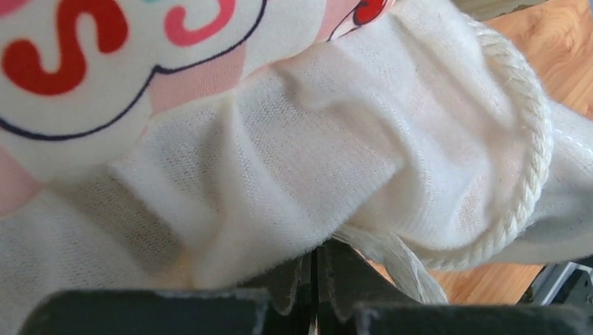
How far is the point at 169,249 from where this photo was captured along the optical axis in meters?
0.08

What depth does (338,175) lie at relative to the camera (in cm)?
8.2

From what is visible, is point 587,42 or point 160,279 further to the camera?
point 587,42

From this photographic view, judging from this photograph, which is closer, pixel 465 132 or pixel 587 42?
pixel 465 132

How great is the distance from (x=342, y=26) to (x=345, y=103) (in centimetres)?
1.6

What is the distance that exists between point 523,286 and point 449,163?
0.34 metres

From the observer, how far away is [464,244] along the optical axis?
0.10 metres

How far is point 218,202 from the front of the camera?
7.8 centimetres

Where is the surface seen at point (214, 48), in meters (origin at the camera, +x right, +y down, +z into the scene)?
(-0.012, -0.017, 0.058)

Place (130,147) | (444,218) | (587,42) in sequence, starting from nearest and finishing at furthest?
1. (130,147)
2. (444,218)
3. (587,42)

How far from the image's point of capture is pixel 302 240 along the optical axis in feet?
0.27

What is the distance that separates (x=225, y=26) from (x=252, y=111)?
2.5 centimetres

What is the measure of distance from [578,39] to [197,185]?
1.450ft

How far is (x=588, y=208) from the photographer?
0.11 metres

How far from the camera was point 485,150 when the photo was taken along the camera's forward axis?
0.09 metres

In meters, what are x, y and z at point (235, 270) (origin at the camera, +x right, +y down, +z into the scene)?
(-0.012, 0.021, 0.081)

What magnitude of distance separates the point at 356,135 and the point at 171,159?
3.7cm

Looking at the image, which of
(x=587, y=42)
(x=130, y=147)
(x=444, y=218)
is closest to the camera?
(x=130, y=147)

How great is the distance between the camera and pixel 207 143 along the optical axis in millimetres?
75

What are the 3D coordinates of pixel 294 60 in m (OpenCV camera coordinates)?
(0.000, -0.022, 0.080)

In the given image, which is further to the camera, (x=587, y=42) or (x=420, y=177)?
(x=587, y=42)

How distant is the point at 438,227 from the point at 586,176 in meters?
0.05

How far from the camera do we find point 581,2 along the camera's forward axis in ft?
1.22
